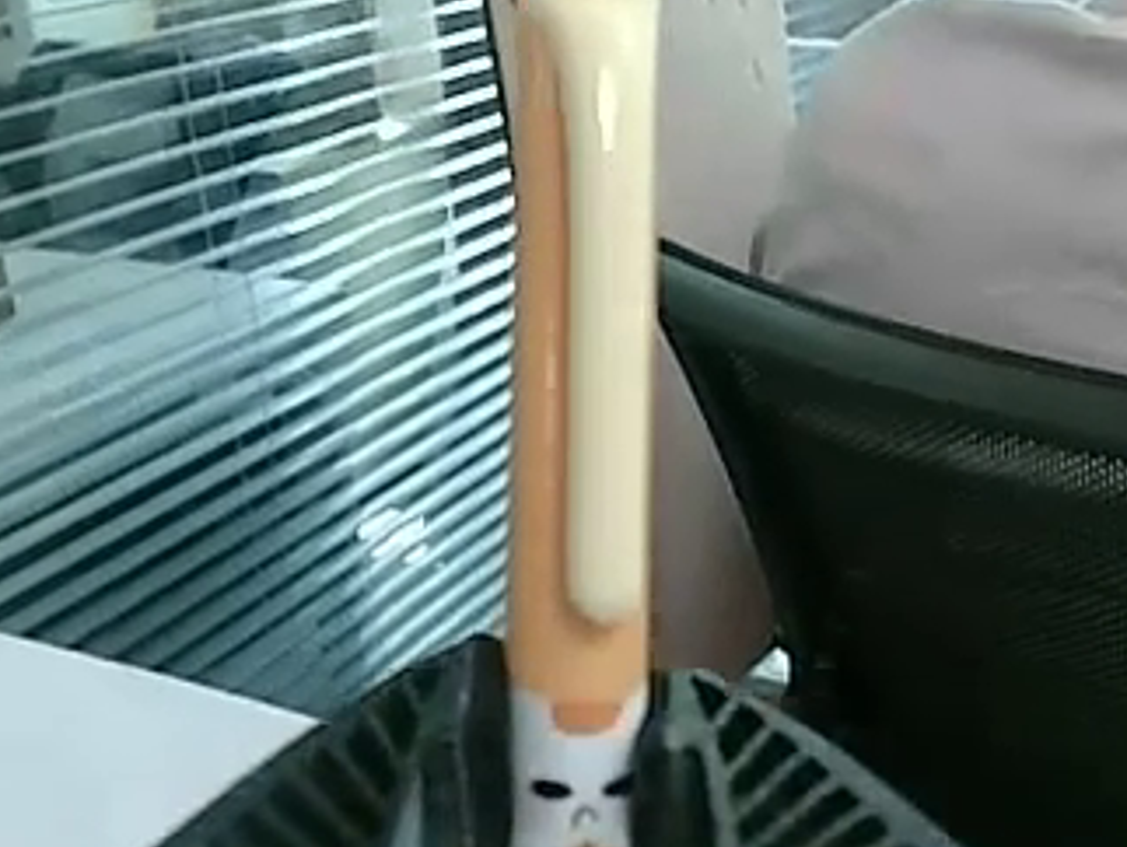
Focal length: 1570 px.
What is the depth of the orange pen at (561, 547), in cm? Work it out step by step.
Real span ≈ 1.1 cm
Edge pixels: (513, 546), (646, 549)
Span in the image = √((646 - 513)² + (549 - 546)²) = 133 px
Distance from the camera = focal length × real span / span in the image = 1570 × 1.1 / 133 = 13.0 cm
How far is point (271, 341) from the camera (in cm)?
110.9
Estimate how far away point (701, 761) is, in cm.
12.2
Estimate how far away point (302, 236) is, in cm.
112.3
